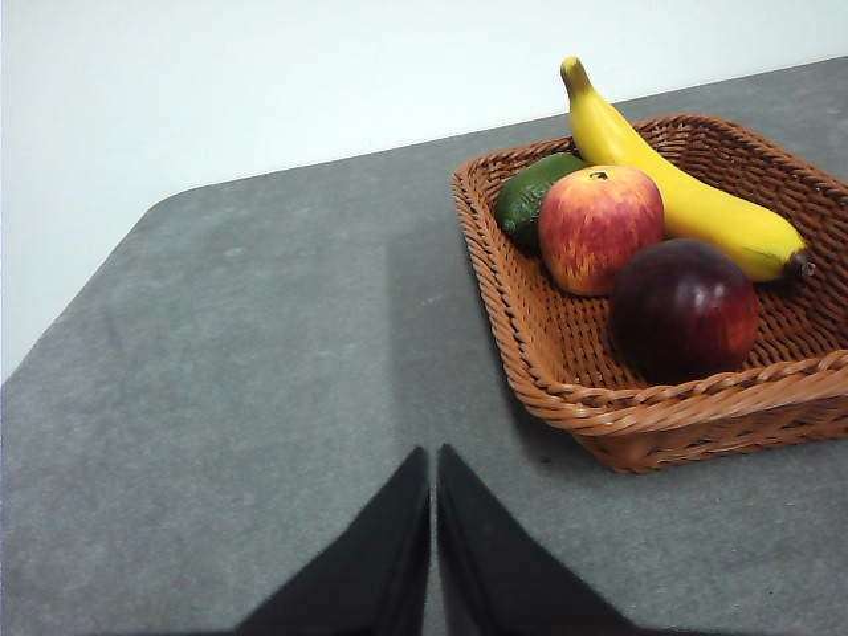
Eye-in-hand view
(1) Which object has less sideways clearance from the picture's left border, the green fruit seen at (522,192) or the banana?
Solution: the green fruit
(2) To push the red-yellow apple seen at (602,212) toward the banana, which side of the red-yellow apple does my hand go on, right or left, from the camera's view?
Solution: left
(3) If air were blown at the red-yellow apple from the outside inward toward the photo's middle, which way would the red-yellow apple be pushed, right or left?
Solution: left
